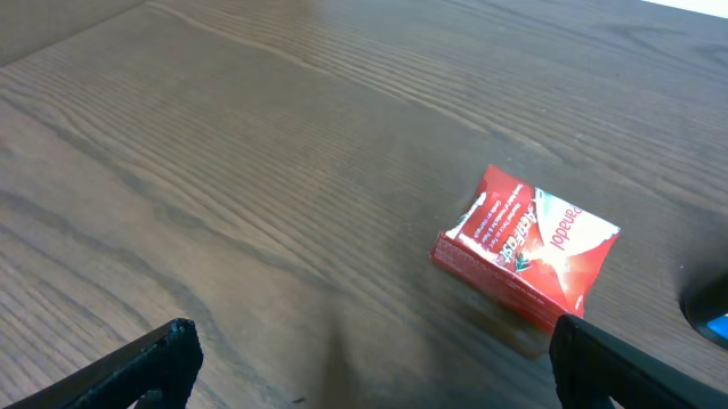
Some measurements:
**The spot at (323, 46) — depth in centimetres?**
39.1

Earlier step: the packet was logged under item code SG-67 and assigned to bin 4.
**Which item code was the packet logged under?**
SG-67

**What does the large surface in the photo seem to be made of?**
It seems to be made of wood, or something with a wood-grain finish.

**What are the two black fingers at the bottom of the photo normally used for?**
Gripping and picking things up

**the depth at the spot at (711, 313) in centimetres?**
20.1

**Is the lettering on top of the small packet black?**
No, the lettering on top of the packet is white and red, not black.

